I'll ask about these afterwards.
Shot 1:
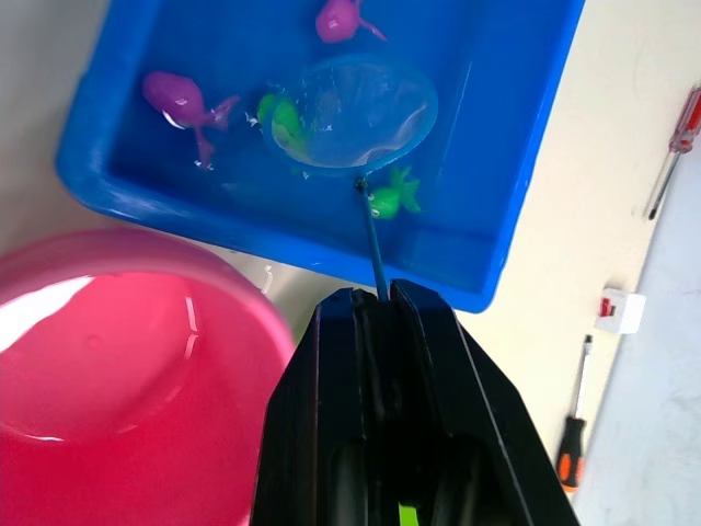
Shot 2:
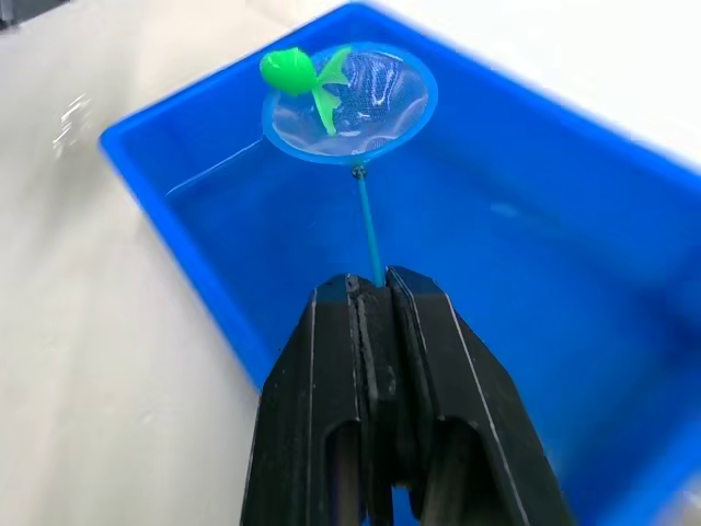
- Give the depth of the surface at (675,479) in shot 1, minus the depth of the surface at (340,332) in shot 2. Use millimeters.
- 400 mm
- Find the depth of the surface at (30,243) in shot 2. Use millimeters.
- 300 mm
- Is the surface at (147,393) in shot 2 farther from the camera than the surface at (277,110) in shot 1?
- yes
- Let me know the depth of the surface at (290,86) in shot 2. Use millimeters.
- 185 mm
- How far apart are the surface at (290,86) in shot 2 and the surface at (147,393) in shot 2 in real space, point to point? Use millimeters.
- 172 mm
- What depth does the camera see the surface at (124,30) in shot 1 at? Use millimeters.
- 109 mm
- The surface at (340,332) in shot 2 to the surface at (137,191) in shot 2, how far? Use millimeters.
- 198 mm
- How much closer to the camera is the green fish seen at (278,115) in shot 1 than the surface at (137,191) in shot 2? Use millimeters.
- 41 mm
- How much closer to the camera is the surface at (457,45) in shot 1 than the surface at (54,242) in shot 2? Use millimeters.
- 50 mm
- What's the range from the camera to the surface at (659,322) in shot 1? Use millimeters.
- 497 mm
